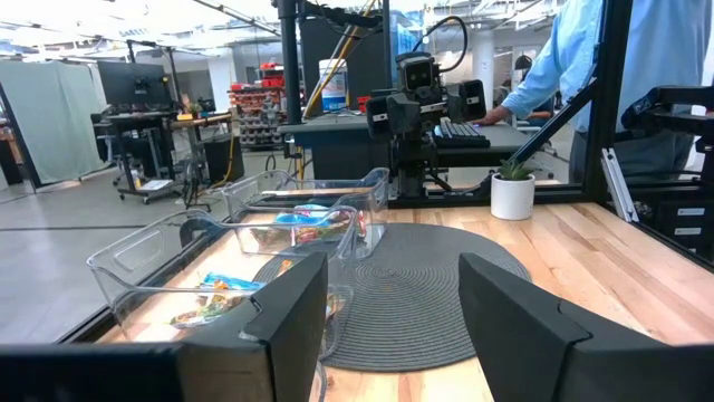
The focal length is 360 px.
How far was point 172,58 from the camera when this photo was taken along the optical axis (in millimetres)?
4074

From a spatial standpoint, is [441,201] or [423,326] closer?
[423,326]

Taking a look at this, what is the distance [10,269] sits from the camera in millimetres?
2304

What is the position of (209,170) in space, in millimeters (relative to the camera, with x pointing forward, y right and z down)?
(3628, -1519, -340)

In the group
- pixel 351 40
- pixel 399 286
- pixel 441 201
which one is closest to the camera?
pixel 399 286

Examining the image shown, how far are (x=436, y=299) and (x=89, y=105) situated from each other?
4.215m

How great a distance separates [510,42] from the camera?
11.766 feet

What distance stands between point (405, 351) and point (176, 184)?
3.705m

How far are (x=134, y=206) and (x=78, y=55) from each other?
7.279 ft

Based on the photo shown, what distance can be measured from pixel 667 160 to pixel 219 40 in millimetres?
4451

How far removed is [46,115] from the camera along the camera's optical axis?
311.4cm

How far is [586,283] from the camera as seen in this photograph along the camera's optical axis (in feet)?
1.327

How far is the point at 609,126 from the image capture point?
0.626 meters

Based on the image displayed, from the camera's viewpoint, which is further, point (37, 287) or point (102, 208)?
point (102, 208)

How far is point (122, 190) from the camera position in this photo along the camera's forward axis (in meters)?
3.452

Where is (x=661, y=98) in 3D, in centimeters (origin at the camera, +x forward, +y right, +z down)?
(71.6, 60.4, -21.1)

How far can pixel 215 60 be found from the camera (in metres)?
4.156
